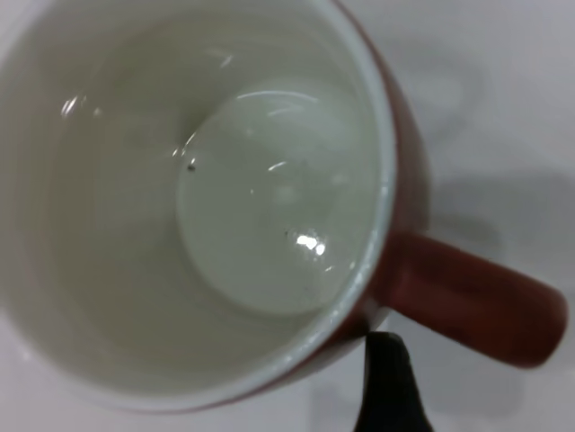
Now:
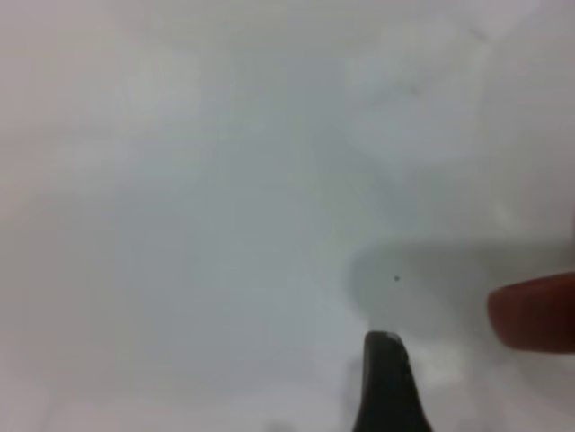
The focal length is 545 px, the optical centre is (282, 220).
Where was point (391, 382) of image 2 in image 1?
on the gripper
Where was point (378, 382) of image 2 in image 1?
on the gripper
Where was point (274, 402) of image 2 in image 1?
out of view
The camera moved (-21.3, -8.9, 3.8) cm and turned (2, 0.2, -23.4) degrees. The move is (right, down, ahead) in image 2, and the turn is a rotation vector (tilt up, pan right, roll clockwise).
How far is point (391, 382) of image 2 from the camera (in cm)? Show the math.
Same point in image 1: it moves with the camera, so can't triangulate
Depth ≈ 10.1 cm
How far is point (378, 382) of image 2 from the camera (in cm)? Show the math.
Same point in image 1: it moves with the camera, so can't triangulate
Depth ≈ 10.1 cm
